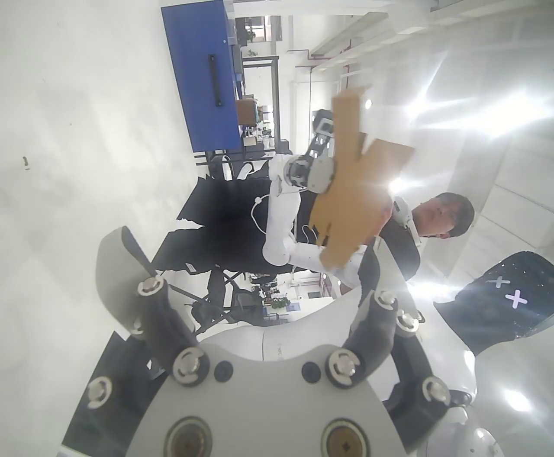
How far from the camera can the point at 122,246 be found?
0.088 meters

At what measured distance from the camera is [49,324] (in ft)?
0.566

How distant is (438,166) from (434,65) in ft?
8.002

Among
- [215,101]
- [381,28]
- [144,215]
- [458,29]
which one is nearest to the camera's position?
[144,215]

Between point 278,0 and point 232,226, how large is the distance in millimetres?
6232

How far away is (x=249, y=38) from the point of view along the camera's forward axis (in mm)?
5983

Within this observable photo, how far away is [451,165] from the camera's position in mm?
4527

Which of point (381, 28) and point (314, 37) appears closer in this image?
point (381, 28)

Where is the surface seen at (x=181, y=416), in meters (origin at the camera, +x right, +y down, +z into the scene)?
(-0.021, 0.046, 0.048)

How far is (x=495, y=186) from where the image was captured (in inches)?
160.87

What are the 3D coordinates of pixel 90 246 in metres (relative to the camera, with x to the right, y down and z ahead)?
(-0.208, 0.021, 0.232)

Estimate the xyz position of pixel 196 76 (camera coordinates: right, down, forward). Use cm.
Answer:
(-21.2, -44.1, 58.4)

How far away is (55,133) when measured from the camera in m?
0.194

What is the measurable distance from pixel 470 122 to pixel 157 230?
6.244m

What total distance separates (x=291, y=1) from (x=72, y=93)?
654.7 centimetres

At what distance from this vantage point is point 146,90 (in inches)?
15.49

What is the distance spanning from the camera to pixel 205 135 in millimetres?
671

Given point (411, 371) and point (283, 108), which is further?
point (283, 108)

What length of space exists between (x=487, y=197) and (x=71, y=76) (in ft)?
21.322

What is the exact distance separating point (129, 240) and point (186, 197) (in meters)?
0.509

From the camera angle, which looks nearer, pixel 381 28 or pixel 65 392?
pixel 65 392

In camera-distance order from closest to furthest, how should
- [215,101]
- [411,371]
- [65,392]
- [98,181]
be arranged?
[411,371], [65,392], [98,181], [215,101]

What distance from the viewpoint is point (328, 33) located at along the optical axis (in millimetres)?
5976
